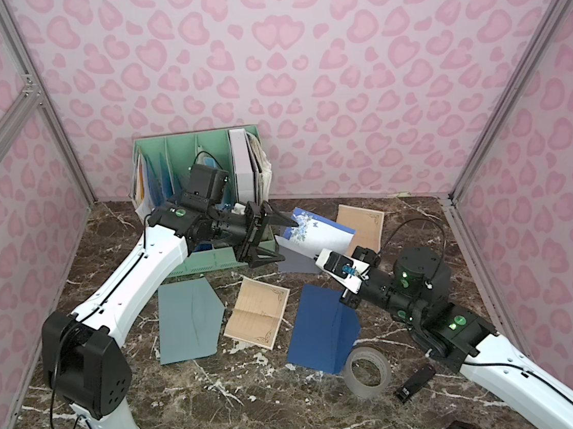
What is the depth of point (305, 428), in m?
0.805
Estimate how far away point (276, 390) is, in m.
0.856
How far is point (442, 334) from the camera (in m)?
0.528
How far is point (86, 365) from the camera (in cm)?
48.6
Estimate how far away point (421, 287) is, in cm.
53.5
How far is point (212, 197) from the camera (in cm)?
65.3
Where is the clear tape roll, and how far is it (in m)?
(366, 372), 0.879 m
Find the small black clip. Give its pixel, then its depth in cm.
(415, 385), 83.0 cm
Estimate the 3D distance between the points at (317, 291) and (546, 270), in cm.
54.2
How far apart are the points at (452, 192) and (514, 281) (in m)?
0.357
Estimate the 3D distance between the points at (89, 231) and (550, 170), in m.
1.228
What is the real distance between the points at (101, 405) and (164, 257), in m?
0.199
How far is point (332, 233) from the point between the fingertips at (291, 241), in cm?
8.2
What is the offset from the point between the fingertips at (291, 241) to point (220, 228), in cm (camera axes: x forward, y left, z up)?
-6.0, 13.0, 2.5
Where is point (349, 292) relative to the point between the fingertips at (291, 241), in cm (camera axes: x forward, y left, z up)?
-11.6, -8.4, -7.9
